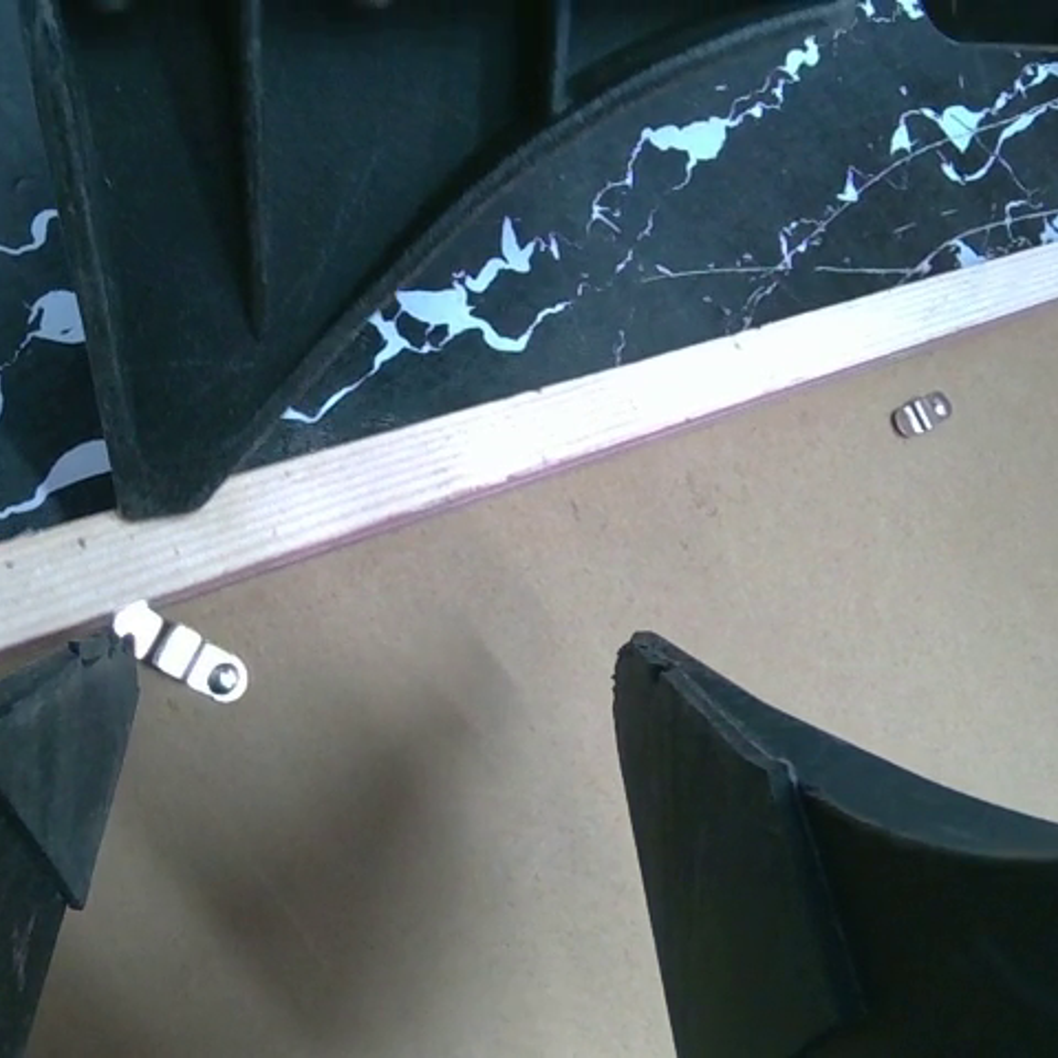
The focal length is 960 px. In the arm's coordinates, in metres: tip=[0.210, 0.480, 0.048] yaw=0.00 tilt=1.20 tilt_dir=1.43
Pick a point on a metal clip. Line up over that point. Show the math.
Metal clip: at (190, 655)
Spot straight below the gripper: (331, 670)
Offset right in the image ≈ -0.024 m
Offset up in the image ≈ 0.001 m
Image right, in the arm's axes = (cos(yaw), sin(yaw)) = (cos(0.00), sin(0.00)) = (1.000, 0.000)
Image up, in the arm's axes = (-sin(yaw), cos(yaw)) = (0.000, 1.000)
Move = offset right × image right + offset up × image up = -0.024 × (1.000, 0.000) + 0.001 × (0.000, 1.000) = (-0.024, 0.001) m
New position = tip + move = (0.210, 0.480) + (-0.024, 0.001) = (0.186, 0.481) m
Distance to move = √((-0.024)² + 0.001²) = 0.024 m
Lined up already (within 0.02 m)? 0.024 ≥ 0.02, so no
